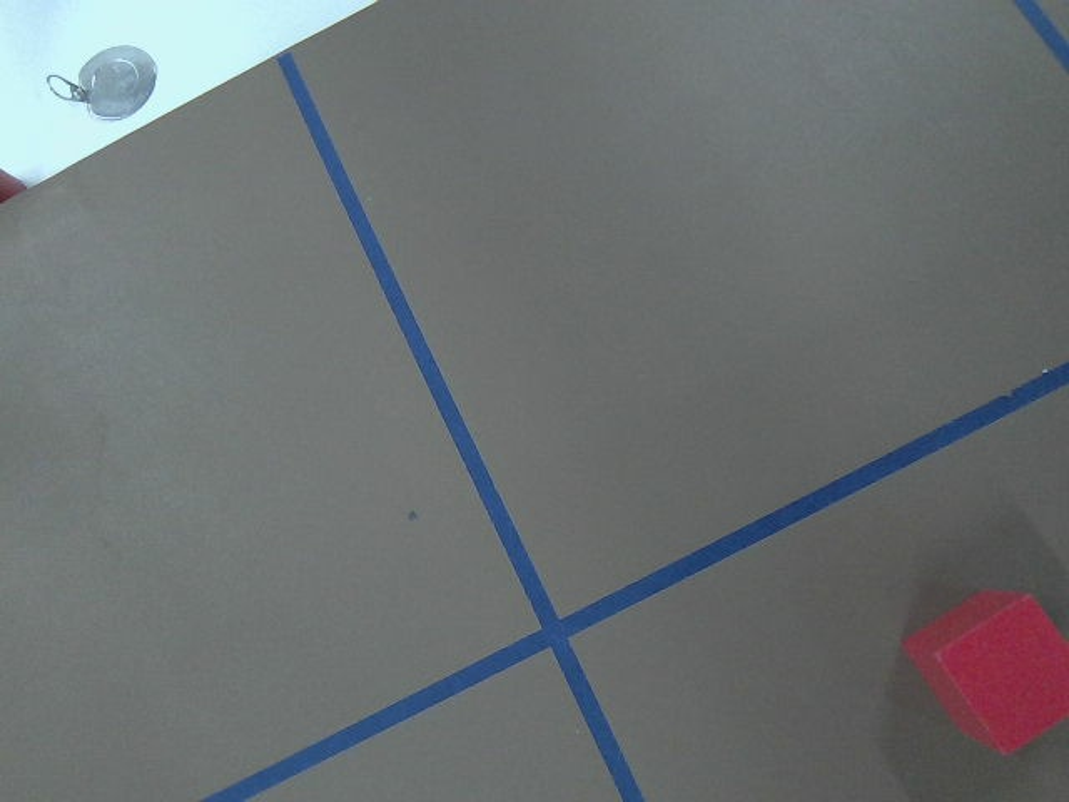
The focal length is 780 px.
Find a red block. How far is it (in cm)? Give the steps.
Pixel: (993, 659)
Endpoints: (946, 706), (1056, 630)
Span in pixels = √((1056 − 946)² + (706 − 630)²) = 134 px
Actual span ≈ 6.1 cm
Distance from the camera = focal length × actual span / span in pixels = 780 × 6.1 / 134 = 35.5 cm
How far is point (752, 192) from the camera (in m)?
0.45
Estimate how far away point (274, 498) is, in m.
0.45
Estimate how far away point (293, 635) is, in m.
0.43
